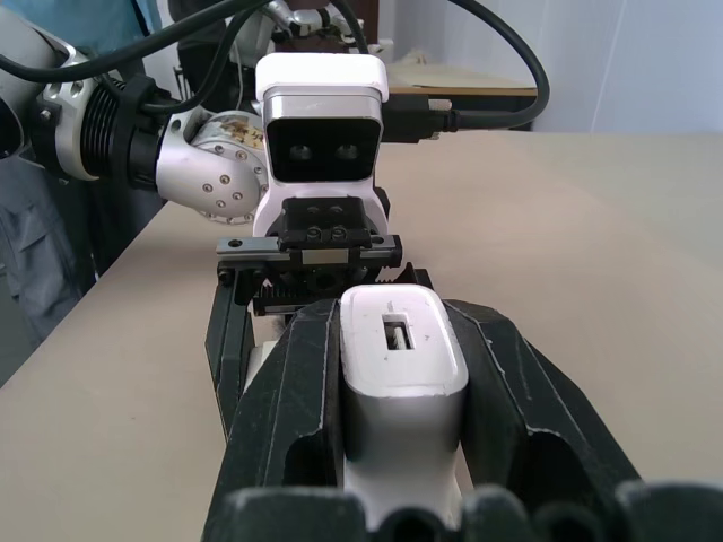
d_depth(the spot at pixel (124, 276), the white charger at pixel (398, 373)) = 219mm.
the white charger at pixel (398, 373)–the spot at pixel (386, 120) distance = 128mm.
the spot at pixel (472, 384) distance from lens = 73mm.
the spot at pixel (549, 387) → the spot at pixel (472, 384) length = 13mm.
